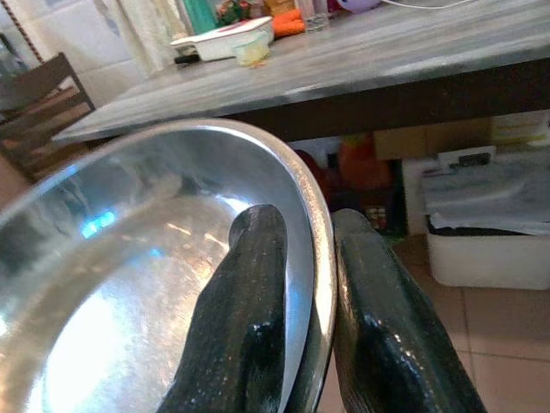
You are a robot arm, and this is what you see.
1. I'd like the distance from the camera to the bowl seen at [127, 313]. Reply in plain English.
Roughly 14.9 cm from the viewpoint.
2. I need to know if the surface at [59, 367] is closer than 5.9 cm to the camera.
No.
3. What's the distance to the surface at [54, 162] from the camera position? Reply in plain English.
That's 133.6 cm.
